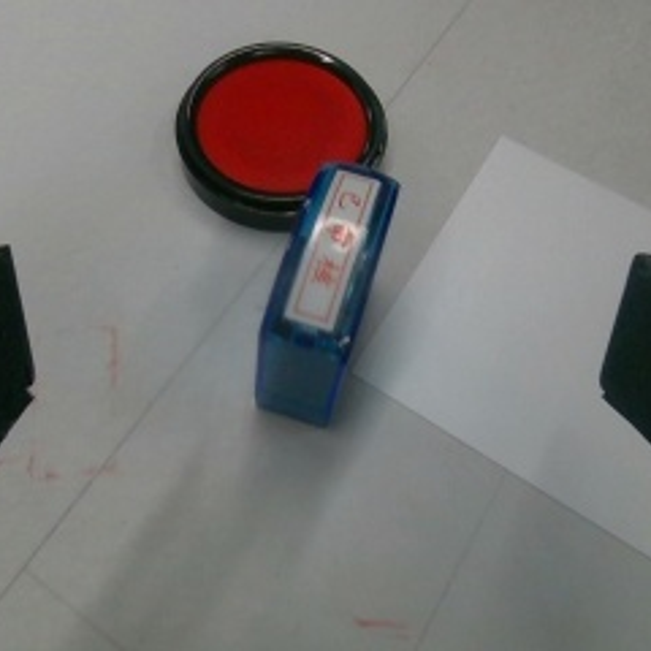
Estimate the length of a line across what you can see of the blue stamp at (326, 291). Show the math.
Actual size: about 1.9 cm
Opposite edges: (277, 277), (366, 303)
Size in the image = sqrt((366 - 277)^2 + (303 - 277)^2) = 93 px
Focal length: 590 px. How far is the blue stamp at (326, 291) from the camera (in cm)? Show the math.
Depth = focal length * actual size / size in the image = 590 * 1.9 / 93 = 12.1 cm
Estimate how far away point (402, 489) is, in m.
0.159
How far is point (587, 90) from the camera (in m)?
0.216
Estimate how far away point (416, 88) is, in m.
0.214
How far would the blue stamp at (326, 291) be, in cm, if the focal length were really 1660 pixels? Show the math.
Depth = focal length * actual size / size in the image = 1660 * 1.9 / 93 = 33.9 cm
